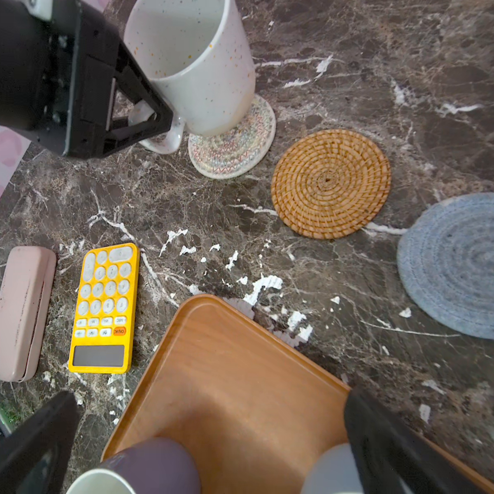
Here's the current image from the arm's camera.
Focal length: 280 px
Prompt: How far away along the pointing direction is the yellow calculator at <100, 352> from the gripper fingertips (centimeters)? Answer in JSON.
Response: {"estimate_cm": 17.0}

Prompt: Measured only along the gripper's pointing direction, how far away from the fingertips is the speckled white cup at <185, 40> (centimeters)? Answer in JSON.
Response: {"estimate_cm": 24.6}

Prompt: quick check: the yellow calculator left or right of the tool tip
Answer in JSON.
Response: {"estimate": "left"}

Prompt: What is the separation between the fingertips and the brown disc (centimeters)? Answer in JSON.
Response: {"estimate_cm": 24.0}

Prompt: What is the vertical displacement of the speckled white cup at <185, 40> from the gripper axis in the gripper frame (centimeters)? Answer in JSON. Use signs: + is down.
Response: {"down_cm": -13.2}

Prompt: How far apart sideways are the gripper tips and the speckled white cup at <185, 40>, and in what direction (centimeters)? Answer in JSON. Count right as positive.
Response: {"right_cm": -1.8}

